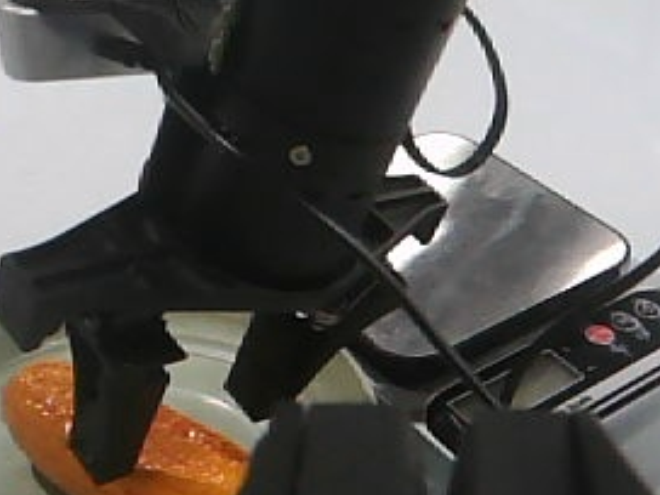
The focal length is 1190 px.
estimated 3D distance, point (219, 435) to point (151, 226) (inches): 4
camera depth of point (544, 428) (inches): 4
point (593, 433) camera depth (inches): 4
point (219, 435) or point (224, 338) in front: point (219, 435)
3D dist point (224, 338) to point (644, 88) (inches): 14
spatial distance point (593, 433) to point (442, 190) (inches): 18
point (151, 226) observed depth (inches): 13
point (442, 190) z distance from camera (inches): 22
